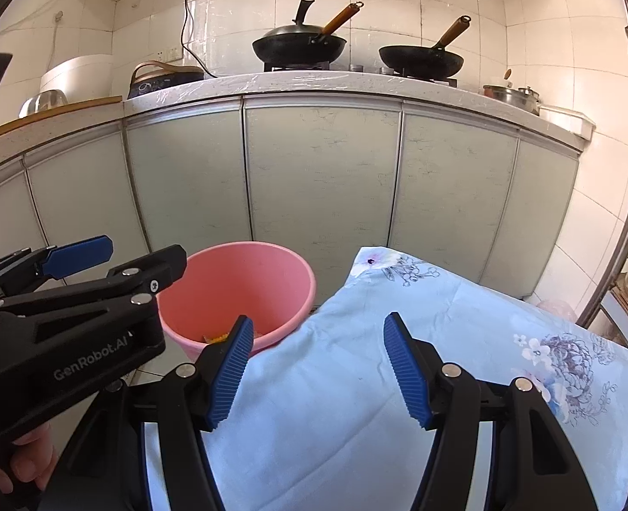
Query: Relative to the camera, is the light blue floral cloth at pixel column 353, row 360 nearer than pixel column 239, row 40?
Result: yep
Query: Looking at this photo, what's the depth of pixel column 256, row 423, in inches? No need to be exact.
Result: 8 in
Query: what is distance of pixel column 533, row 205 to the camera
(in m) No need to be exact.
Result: 0.67 m
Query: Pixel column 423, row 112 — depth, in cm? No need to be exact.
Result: 55 cm
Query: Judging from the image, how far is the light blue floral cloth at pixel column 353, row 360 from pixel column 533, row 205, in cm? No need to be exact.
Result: 87 cm
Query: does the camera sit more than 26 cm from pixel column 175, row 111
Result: yep
